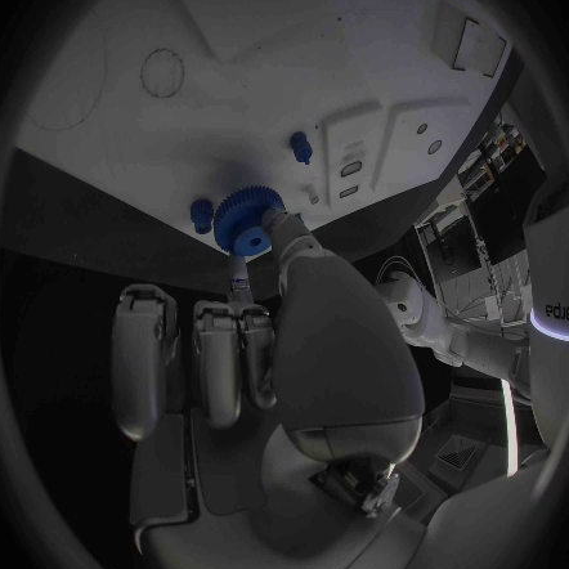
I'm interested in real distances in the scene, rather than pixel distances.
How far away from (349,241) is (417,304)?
0.653ft

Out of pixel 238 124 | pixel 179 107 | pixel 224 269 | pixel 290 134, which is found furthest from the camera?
pixel 224 269

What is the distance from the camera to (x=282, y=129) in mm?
108

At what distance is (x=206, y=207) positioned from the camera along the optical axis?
14.0 centimetres

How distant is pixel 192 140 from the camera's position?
0.090 m

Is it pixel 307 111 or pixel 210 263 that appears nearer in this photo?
pixel 307 111

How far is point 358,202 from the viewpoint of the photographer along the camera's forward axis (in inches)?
9.41

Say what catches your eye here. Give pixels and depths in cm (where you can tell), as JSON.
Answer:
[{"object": "gear", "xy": [245, 219]}, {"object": "board", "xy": [231, 80]}, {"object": "small blue peg", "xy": [201, 215], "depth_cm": 13.7}]

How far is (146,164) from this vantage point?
0.085 m

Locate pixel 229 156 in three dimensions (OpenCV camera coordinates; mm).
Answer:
(-41, -78, 113)

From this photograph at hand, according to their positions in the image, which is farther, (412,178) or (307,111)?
(412,178)

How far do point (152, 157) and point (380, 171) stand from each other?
22.3cm

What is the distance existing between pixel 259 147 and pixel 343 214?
0.609 feet

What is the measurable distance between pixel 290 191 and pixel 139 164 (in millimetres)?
143

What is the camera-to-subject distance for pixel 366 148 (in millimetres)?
134

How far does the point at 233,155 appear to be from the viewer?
11.4cm

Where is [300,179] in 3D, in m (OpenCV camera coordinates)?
(0.017, -0.086, 0.164)

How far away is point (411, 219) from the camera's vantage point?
15.62 inches
